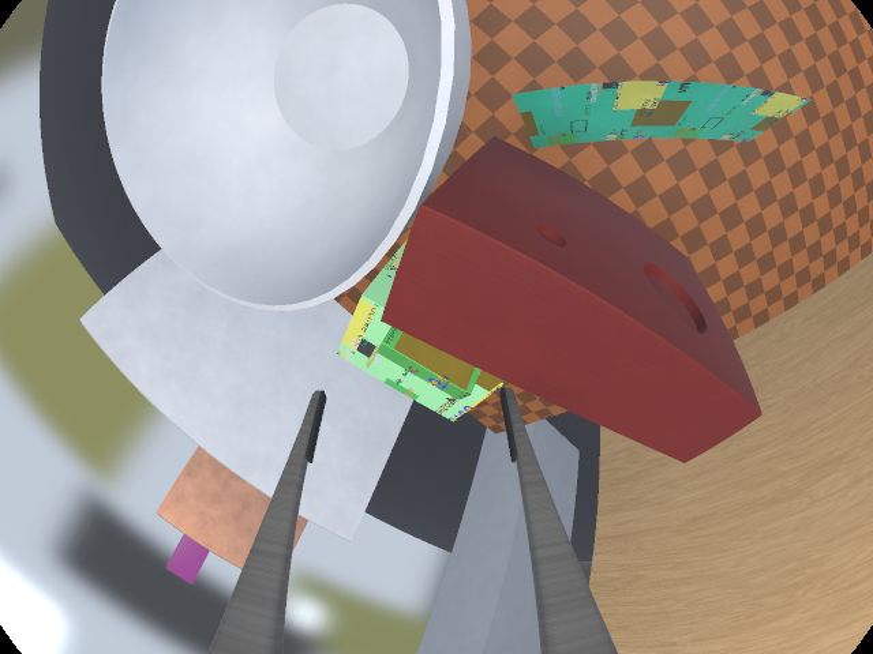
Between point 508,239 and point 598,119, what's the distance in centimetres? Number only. 11
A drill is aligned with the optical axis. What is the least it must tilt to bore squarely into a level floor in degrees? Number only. 45
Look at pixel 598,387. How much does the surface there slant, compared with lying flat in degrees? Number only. 0
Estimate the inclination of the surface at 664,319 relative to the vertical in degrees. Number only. 0
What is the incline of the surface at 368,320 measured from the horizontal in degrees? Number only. 0
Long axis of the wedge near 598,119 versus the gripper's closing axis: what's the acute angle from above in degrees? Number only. 17
